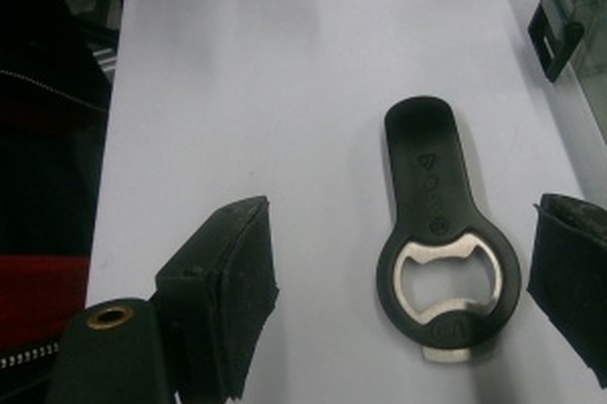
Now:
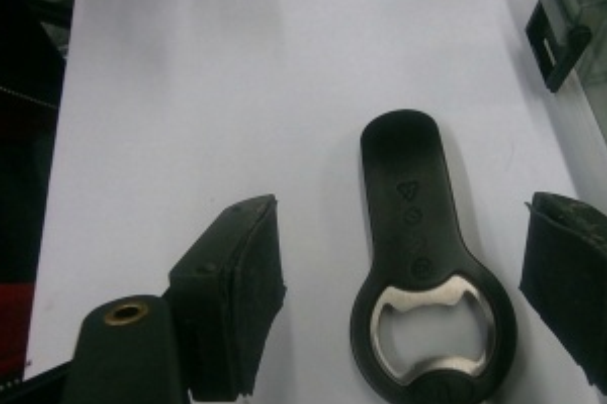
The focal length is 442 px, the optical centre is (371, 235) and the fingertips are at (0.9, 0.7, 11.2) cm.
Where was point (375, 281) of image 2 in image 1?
[398, 237]
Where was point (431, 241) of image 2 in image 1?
[447, 203]
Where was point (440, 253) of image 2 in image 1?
[454, 213]
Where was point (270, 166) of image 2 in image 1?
[303, 145]
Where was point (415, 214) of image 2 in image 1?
[432, 181]
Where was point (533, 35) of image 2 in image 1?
[534, 33]
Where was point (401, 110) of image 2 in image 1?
[420, 96]
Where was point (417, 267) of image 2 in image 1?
[435, 225]
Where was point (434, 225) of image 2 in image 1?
[449, 190]
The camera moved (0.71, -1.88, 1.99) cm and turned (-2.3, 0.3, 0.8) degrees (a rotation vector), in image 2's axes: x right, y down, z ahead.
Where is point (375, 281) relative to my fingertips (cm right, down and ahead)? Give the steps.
Same point in image 1: (398, 237)
Lens distortion: small
Without the rotation = (398, 237) rotated by (2.3, -0.3, -0.8) degrees = (396, 219)
Disparity in y = 219 - 281 = -62 px
Pixels from centre = 219 - 235 = -16 px
Depth = (focal length * move down - pixels from centre * move ahead) / disparity = (442 * (-1.88) - (-16) * 1.99) / (-62) = (-830.96 - (-31.84)) / (-62) = -799.12 / (-62) = 12.9 cm
Right of the camera = (x - centre x) * depth / focal length = (375 - 371) * 12.9 / 442 = 0.1 cm
Down from the camera = (y - centre y) * depth / focal length = (281 - 235) * 12.9 / 442 = 1.3 cm
From the fingertips = (right, down, depth) - fingertips = (0.1, 1.3, 12.9) - (0.9, 0.7, 11.2) = (-0.8, 0.6, 1.7) cm
Would closing now pinch that exact spot? maybe
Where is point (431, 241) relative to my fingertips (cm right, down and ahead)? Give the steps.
Same point in image 1: (447, 203)
Lens distortion: small
Without the rotation = (447, 203) rotated by (2.3, -0.3, -0.8) degrees = (444, 184)
Disparity in y = 184 - 241 = -57 px
Pixels from centre = 184 - 235 = -51 px
Depth = (focal length * move down - pixels from centre * move ahead) / disparity = (442 * (-1.88) - (-51) * 1.99) / (-57) = (-830.96 - (-101.49)) / (-57) = -729.47 / (-57) = 12.8 cm
Right of the camera = (x - centre x) * depth / focal length = (431 - 371) * 12.8 / 442 = 1.7 cm
Down from the camera = (y - centre y) * depth / focal length = (241 - 235) * 12.8 / 442 = 0.2 cm
From the fingertips = (right, down, depth) - fingertips = (1.7, 0.2, 12.8) - (0.9, 0.7, 11.2) = (0.8, -0.5, 1.6) cm
Would closing now pinch that exact spot? no
